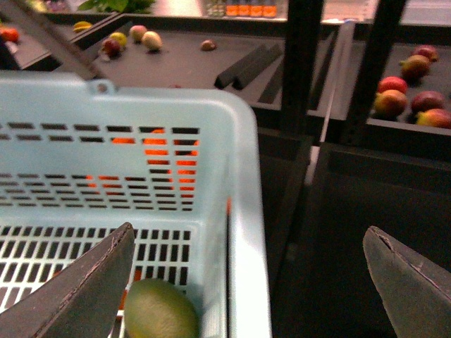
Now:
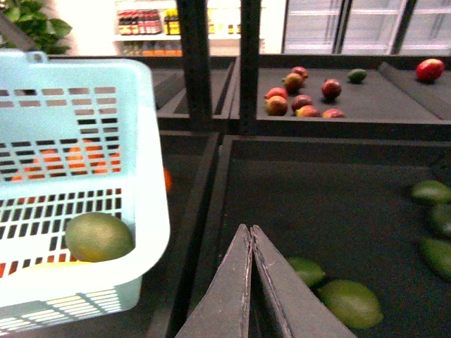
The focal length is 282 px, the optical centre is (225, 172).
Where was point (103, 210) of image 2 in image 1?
[167, 262]
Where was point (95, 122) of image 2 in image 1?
[168, 163]
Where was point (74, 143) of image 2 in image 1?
[141, 181]
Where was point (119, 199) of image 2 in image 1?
[187, 247]
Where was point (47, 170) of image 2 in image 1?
[109, 202]
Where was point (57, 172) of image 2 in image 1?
[120, 205]
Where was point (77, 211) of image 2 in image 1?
[138, 256]
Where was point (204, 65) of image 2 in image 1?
[310, 54]
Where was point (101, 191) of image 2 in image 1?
[166, 233]
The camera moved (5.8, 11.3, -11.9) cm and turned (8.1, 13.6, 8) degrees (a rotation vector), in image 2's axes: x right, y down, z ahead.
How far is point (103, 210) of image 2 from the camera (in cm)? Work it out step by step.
Same point in image 1: (167, 262)
Lens distortion: small
Without the rotation = (167, 262) rotated by (-8.1, -13.6, -8) degrees = (105, 331)
Disparity in y = 331 - 210 = 121 px
Pixels from centre = 331 - 172 = 159 px
Depth = (focal length * move down - pixels from centre * move ahead) / disparity = (282 * 11.3 - 159 * (-11.9)) / 121 = (3186.6 - (-1892.1)) / 121 = 5078.7 / 121 = 42.0 cm
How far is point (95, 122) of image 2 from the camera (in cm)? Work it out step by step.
Same point in image 1: (168, 163)
Lens distortion: small
Without the rotation = (168, 163) rotated by (-8.1, -13.6, -8) degrees = (95, 218)
Disparity in y = 218 - 122 = 96 px
Pixels from centre = 218 - 172 = 46 px
Depth = (focal length * move down - pixels from centre * move ahead) / disparity = (282 * 11.3 - 46 * (-11.9)) / 96 = (3186.6 - (-547.4)) / 96 = 3734 / 96 = 38.9 cm
